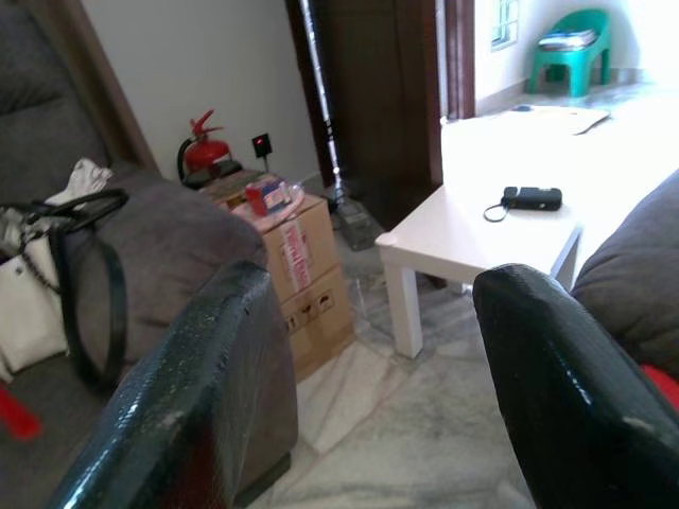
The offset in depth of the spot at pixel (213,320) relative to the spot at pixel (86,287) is -20.9 inches.
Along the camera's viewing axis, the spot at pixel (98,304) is 22.5 inches out.
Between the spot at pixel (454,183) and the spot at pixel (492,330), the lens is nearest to the spot at pixel (492,330).
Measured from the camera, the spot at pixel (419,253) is 34.2 inches away.
